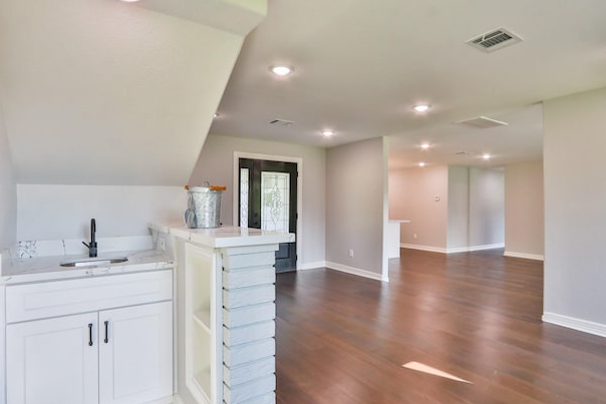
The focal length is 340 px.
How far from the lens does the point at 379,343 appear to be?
3081 millimetres

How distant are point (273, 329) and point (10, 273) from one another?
4.57 ft

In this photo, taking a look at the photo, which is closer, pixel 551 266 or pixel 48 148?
pixel 48 148

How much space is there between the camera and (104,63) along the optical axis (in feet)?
5.56

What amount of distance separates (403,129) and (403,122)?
1.49 ft

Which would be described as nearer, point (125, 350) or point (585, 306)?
point (125, 350)

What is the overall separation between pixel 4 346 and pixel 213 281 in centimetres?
114

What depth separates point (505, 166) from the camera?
8.52 metres

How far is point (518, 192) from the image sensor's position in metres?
8.25

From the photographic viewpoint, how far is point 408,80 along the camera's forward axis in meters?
3.00

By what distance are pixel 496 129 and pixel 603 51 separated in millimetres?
2599

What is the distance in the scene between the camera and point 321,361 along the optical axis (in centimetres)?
274

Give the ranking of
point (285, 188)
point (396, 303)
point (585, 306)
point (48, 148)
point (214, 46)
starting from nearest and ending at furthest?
point (214, 46), point (48, 148), point (585, 306), point (396, 303), point (285, 188)

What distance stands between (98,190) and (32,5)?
1430 mm

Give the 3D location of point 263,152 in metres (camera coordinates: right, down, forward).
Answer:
(-0.70, -0.87, 6.01)

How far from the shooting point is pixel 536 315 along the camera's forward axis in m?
3.84

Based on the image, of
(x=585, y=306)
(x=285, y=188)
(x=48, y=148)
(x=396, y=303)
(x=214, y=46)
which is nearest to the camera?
(x=214, y=46)

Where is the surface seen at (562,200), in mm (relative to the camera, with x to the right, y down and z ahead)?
(2663, -11, 3450)

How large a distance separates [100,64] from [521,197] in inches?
356

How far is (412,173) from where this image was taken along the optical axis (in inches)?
385

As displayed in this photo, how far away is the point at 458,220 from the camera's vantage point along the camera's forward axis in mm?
8962

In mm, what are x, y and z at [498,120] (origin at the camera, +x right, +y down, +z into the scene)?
(2552, -1063, 4393)

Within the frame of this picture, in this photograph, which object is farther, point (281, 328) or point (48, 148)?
point (281, 328)
